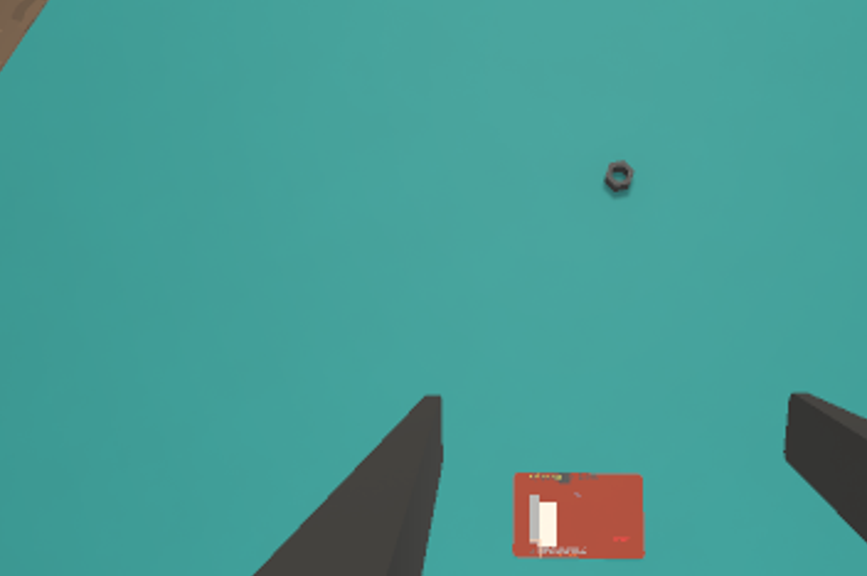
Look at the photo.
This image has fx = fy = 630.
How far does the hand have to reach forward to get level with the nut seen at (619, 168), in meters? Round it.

It's 0.34m.

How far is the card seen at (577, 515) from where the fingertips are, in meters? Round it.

Around 0.28m, I'd say.

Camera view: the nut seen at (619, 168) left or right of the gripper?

That's right.

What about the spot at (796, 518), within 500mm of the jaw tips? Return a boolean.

true

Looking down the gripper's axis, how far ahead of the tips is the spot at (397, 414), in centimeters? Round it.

27cm.

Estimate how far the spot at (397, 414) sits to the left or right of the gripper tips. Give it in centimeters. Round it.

10cm to the left or so.

